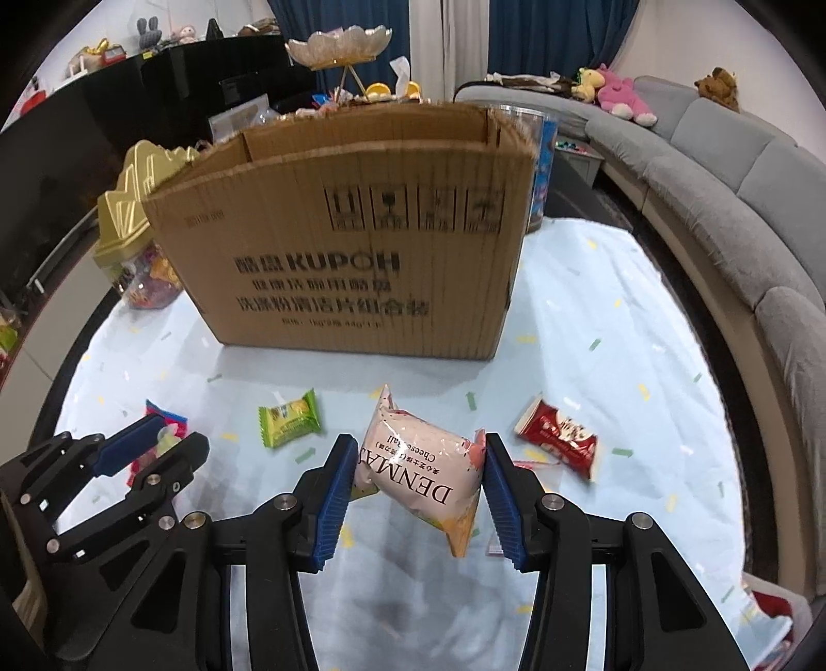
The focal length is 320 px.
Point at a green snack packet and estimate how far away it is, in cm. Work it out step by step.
Location: (289, 418)
Opposite edges: (284, 403), (296, 439)
Size in pixels = √((296 − 284)² + (439 − 403)²) = 38 px
True size ≈ 2.4 cm
Depth = focal length × true size / size in pixels = 320 × 2.4 / 38 = 20.2 cm
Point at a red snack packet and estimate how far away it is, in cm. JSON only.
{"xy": [560, 436], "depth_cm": 17.1}
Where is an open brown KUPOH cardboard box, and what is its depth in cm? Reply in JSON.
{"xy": [356, 269], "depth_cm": 16.5}
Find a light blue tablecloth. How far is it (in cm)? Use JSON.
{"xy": [593, 372], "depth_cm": 21.7}
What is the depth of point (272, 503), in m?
0.071
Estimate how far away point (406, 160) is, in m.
0.114
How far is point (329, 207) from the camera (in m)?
0.135
